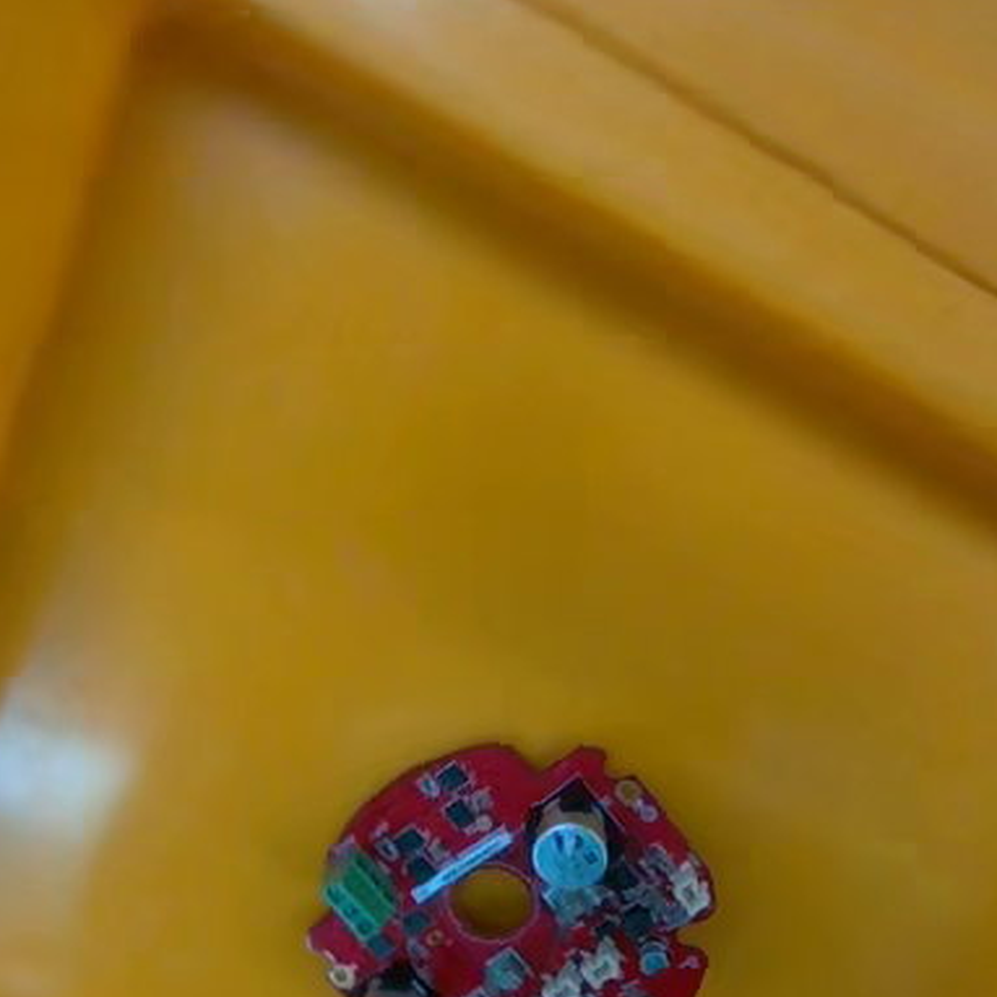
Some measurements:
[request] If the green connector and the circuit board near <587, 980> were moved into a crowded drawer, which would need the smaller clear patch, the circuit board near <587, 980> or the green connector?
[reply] The green connector.
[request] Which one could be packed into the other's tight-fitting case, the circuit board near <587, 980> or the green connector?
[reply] The green connector.
